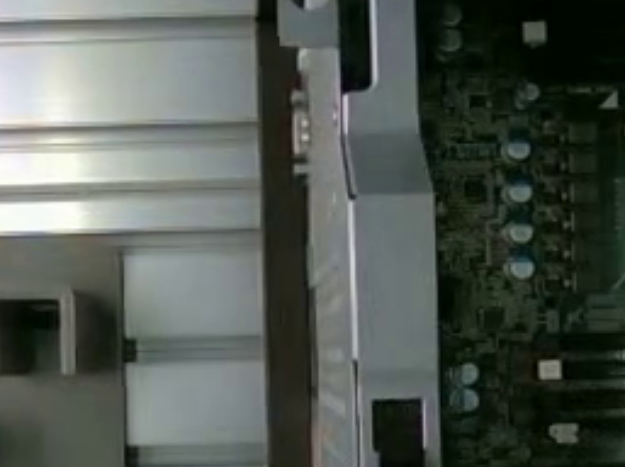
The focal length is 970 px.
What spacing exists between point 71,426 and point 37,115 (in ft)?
0.378

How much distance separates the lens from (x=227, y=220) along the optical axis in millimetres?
359

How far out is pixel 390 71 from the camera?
211 millimetres

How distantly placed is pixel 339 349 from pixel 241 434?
5.41 inches

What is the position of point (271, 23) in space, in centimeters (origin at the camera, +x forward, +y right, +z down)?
(34.8, -1.5, -7.2)

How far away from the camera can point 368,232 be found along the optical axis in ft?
0.625

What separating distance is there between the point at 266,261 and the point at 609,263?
121 mm

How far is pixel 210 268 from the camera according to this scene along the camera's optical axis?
35.7cm

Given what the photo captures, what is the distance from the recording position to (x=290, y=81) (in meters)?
0.345

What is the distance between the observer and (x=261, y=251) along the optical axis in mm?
358

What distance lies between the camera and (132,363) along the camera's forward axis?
0.351 meters

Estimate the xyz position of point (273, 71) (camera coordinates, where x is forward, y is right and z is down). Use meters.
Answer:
(0.348, -0.014, -0.056)

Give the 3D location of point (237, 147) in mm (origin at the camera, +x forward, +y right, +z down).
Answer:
(363, -28, -31)

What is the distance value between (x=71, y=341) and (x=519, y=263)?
154 millimetres

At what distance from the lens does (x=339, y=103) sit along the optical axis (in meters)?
0.214

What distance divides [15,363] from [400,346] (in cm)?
18.0

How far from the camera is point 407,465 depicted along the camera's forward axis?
18.6cm
